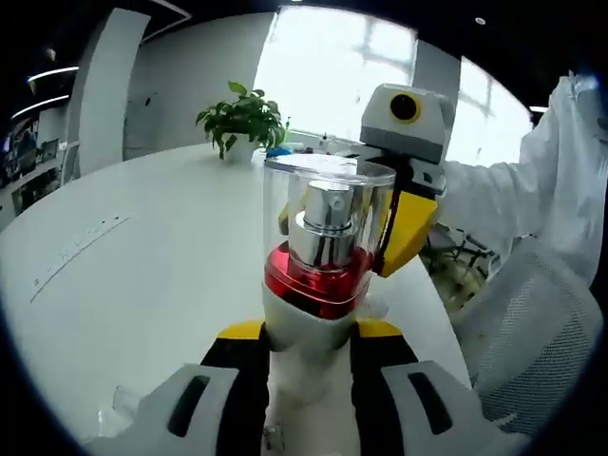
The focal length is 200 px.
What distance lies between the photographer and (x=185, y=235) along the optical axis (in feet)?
0.922

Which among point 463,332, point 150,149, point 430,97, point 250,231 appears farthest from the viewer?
point 150,149

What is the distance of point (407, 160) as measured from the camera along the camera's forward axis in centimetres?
15.3

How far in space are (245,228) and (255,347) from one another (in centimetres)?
28.3

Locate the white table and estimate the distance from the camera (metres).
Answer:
(142, 266), 0.196 metres

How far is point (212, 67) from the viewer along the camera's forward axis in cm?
175.1

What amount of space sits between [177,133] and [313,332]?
307.1cm

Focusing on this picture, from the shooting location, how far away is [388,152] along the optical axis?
163mm

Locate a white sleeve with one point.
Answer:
[494,204]

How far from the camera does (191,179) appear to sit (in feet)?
1.705

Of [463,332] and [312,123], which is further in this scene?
[312,123]

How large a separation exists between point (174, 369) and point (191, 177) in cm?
56.8

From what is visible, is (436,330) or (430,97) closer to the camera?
(430,97)

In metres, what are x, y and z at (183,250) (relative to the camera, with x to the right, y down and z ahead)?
(-0.178, 0.032, 0.249)

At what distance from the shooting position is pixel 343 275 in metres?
0.069

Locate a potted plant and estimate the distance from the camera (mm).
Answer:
(242, 119), 648 mm

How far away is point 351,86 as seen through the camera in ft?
6.086

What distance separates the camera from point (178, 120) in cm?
205.3

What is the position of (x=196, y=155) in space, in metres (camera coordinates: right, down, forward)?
(-0.555, -0.361, 0.844)

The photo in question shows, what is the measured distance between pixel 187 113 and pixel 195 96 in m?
0.257
